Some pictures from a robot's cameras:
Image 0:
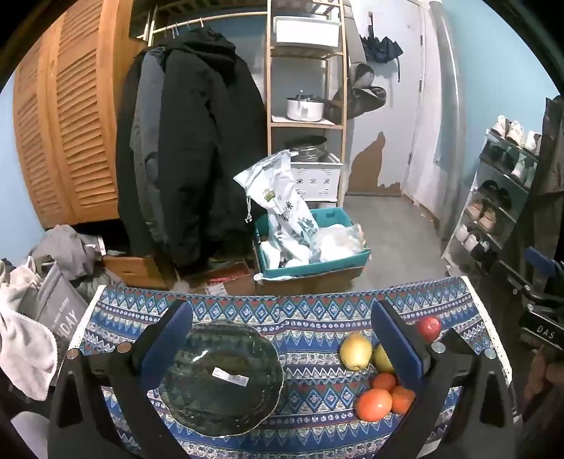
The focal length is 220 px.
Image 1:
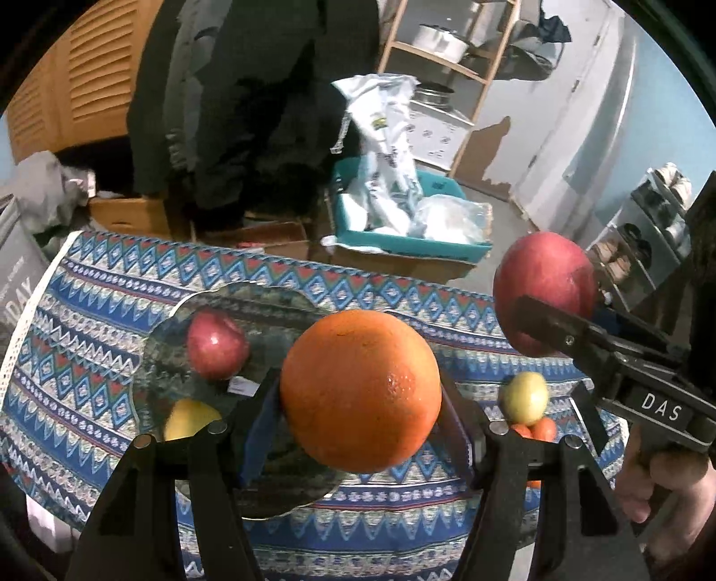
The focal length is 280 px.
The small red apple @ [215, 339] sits 23.9 cm from the camera.
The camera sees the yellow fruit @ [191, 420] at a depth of 19.4 cm.
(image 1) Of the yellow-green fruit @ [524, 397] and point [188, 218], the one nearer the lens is the yellow-green fruit @ [524, 397].
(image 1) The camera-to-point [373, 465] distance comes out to 8.4 cm.
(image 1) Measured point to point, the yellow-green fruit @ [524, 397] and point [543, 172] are 179.9 cm apart.
